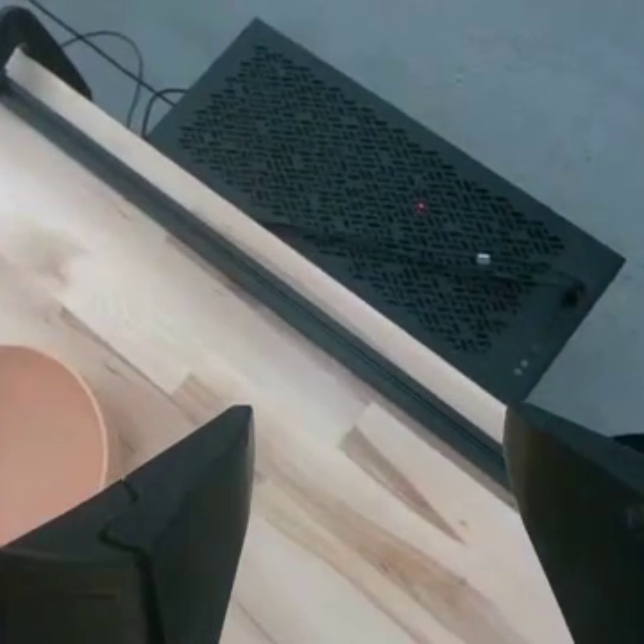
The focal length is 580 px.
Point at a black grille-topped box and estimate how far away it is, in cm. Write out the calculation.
Position in the image: (487, 276)
Endpoints: (208, 72), (570, 335)
Apparent size = sqrt((570 - 208)^2 + (335 - 72)^2) = 447 px
True size: about 59.4 cm
Distance = focal length * true size / apparent size = 580 * 59.4 / 447 = 77.1 cm
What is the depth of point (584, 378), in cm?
126.1
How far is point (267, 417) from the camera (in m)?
0.417
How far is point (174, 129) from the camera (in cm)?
78.9
